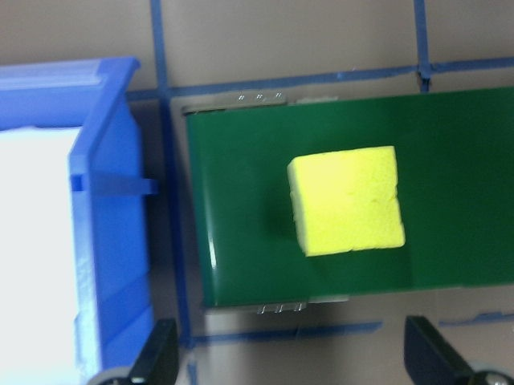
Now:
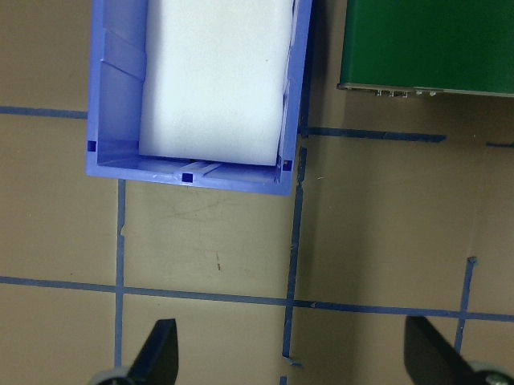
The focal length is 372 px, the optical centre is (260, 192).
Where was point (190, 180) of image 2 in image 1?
out of view
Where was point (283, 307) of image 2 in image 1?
out of view
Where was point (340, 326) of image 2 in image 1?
out of view
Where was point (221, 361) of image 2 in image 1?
out of view
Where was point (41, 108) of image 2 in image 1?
out of view
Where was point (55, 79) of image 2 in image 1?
out of view
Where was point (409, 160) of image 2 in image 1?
[339, 362]
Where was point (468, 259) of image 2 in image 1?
out of view
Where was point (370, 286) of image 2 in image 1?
out of view
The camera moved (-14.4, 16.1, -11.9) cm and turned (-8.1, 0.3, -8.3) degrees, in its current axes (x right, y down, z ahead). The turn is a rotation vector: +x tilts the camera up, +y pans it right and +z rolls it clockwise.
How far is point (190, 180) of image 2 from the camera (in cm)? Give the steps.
Same point in image 1: out of view, so can't triangulate
Depth by eye ~ 36.2 cm
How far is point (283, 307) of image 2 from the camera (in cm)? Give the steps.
Same point in image 1: out of view, so can't triangulate
Depth by eye ~ 52.6 cm
